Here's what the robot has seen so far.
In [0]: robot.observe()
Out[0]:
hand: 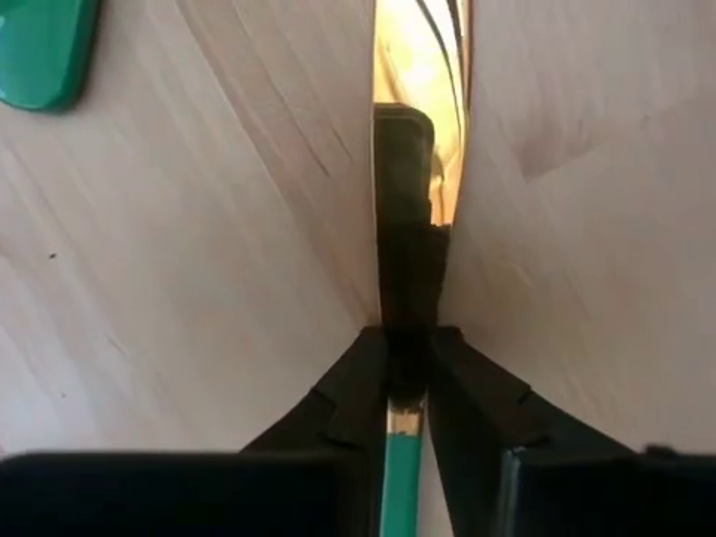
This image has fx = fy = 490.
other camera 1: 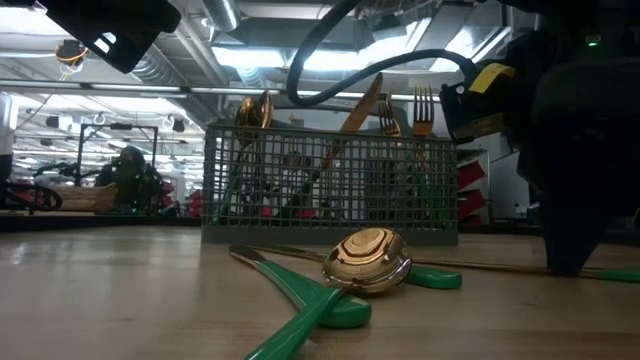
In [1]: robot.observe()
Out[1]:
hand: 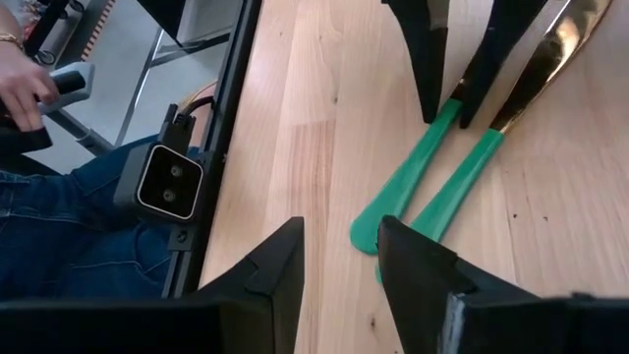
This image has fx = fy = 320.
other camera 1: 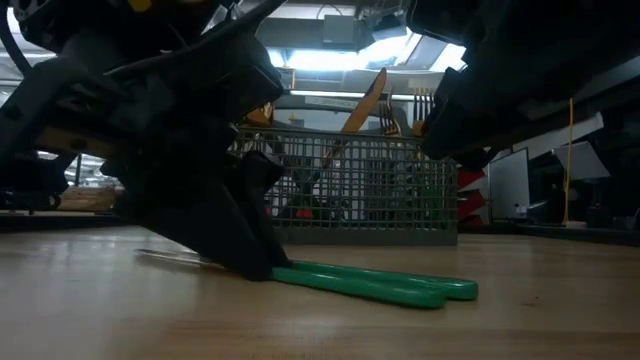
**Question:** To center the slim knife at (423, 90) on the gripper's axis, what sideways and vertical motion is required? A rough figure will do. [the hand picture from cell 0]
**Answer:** 0cm right and 5cm up

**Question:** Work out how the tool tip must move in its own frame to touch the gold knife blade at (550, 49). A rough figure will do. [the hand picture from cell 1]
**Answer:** 12cm right, 6cm up and 9cm forward

